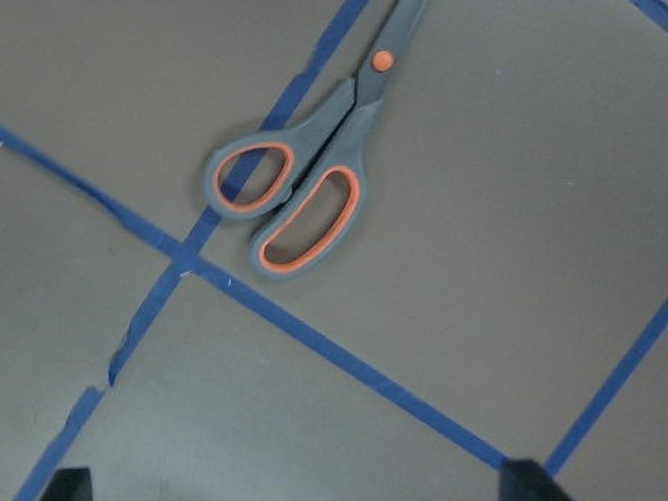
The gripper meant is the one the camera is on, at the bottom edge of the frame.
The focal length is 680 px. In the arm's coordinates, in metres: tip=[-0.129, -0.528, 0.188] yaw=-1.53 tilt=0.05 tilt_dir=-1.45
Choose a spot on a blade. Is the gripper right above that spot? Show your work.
Blade: pixel (394, 37)
Where the gripper would land: (248, 306)
Error right in the image ≈ 0.076 m
Error up in the image ≈ 0.137 m
Image right, in the arm's axes = (cos(yaw), sin(yaw)) = (cos(-1.53), sin(-1.53)) = (0.041, -0.999)
Image up, in the arm's axes = (-sin(yaw), cos(yaw)) = (0.999, 0.041)
Move = error right × image right + error up × image up = 0.076 × (0.041, -0.999) + 0.137 × (0.999, 0.041) = (0.140, -0.070) m
Goal = tip + move = (-0.129, -0.528) + (0.140, -0.070) = (0.011, -0.598) m
Length of the move = √(0.140² + (-0.070)²) = 0.157 m
Lined up (within 0.02 m)? 0.157 ≥ 0.02, so no
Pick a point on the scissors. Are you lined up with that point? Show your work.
Scissors: pixel (323, 145)
Where the gripper would land: (248, 306)
Error right in the image ≈ 0.039 m
Error up in the image ≈ 0.083 m
Image right, in the arm's axes = (cos(yaw), sin(yaw)) = (cos(-1.53), sin(-1.53)) = (0.041, -0.999)
Image up, in the arm's axes = (-sin(yaw), cos(yaw)) = (0.999, 0.041)
Move = error right × image right + error up × image up = 0.039 × (0.041, -0.999) + 0.083 × (0.999, 0.041) = (0.085, -0.036) m
Goal = tip + move = (-0.129, -0.528) + (0.085, -0.036) = (-0.044, -0.564) m
Length of the move = √(0.085² + (-0.036)²) = 0.092 m
Lined up (within 0.02 m)? 0.092 ≥ 0.02, so no
